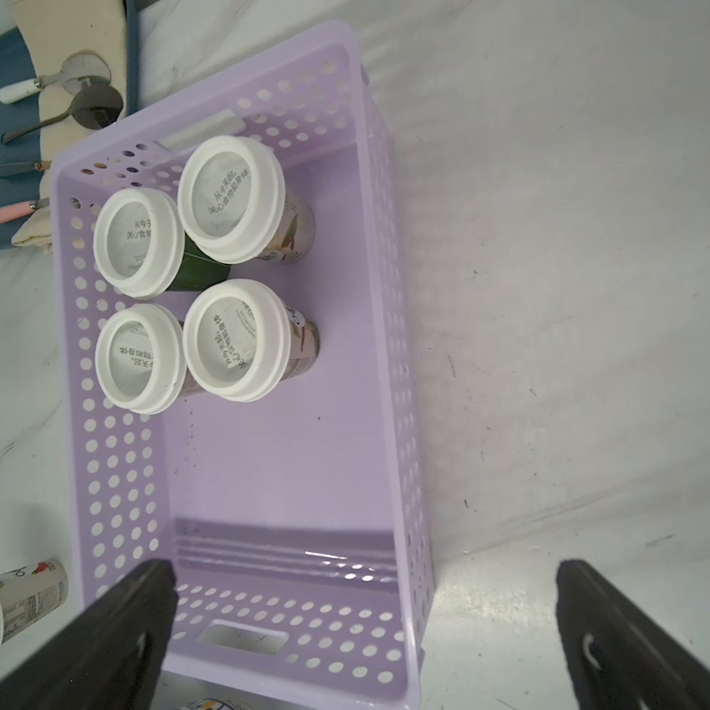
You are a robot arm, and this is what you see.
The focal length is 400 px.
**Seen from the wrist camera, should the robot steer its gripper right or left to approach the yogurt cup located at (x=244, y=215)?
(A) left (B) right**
A

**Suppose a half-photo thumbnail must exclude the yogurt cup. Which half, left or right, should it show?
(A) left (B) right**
B

